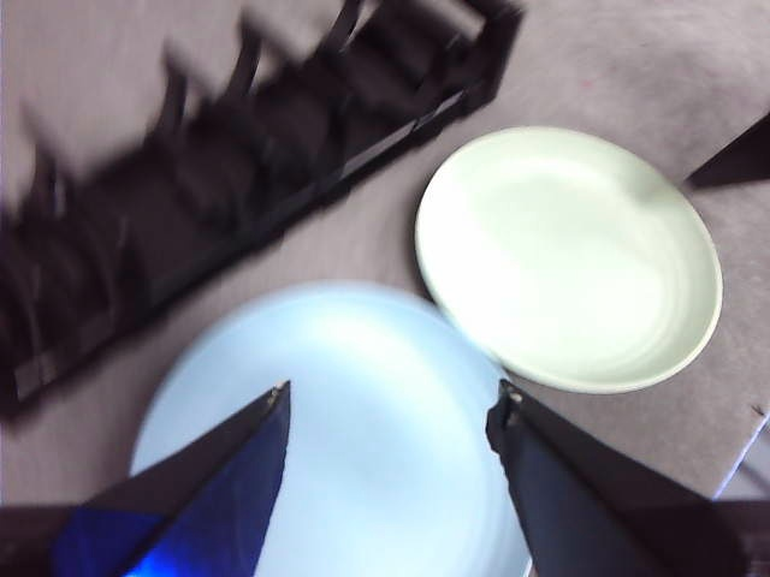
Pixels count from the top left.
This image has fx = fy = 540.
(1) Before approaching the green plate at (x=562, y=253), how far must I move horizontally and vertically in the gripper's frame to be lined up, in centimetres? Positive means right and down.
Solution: +11.6, +3.7
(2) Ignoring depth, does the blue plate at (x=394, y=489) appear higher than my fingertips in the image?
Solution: no
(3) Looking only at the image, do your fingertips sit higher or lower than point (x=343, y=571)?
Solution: higher
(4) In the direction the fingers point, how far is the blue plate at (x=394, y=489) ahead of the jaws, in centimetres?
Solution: 12.1
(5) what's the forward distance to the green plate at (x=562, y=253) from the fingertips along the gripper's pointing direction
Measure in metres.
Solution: 0.248
